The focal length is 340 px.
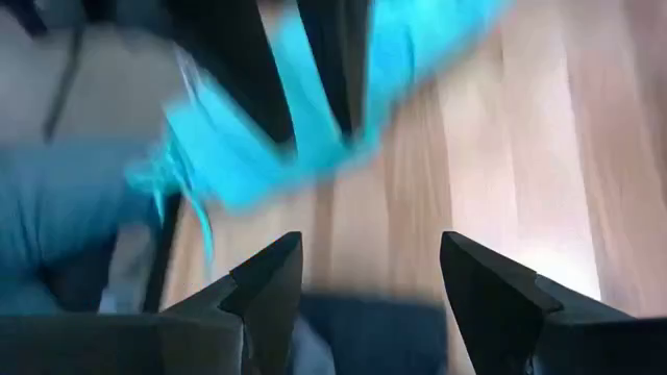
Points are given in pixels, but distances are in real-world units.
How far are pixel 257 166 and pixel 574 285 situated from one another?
23.4 centimetres

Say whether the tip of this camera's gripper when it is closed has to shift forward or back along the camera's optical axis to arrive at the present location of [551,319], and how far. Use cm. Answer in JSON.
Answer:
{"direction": "back", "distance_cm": 5.2}

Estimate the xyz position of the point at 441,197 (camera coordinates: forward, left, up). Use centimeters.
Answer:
(25.1, -7.7, -0.6)

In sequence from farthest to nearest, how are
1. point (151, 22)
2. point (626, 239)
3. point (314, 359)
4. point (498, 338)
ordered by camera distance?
1. point (626, 239)
2. point (314, 359)
3. point (151, 22)
4. point (498, 338)

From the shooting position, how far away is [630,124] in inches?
9.13

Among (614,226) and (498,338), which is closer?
(498,338)

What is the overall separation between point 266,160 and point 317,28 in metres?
0.168

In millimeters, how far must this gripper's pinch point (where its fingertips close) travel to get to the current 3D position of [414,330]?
103

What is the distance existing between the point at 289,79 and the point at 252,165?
71 mm

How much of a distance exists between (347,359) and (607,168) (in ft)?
0.701

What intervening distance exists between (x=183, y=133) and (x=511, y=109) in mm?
256

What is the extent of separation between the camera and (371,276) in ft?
0.809

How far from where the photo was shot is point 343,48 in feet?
0.357

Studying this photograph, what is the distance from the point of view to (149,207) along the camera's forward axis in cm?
31.6

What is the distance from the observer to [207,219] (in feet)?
0.964

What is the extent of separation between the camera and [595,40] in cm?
25.6

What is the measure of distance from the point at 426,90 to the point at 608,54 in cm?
13.4

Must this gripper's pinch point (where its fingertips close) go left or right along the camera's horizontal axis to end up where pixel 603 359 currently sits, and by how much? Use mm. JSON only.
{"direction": "right", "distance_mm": 27}

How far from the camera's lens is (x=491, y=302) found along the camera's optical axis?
0.075m

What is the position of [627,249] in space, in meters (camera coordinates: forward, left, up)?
(0.211, -0.184, -0.038)

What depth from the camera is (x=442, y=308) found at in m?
0.208

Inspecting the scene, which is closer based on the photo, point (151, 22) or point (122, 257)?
point (151, 22)

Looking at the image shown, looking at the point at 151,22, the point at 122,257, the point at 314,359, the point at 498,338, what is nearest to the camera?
the point at 498,338

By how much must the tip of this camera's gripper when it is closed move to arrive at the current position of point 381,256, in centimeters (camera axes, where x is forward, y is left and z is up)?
(14.0, -2.2, -3.1)

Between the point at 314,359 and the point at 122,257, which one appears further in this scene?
the point at 122,257

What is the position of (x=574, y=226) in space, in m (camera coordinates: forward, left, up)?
(0.222, -0.158, -0.025)

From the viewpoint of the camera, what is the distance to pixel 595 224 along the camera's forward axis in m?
0.219
